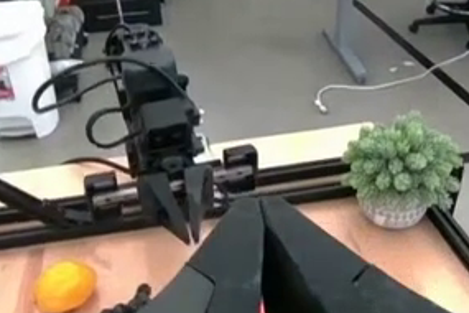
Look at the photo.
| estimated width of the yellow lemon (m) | 0.071 |
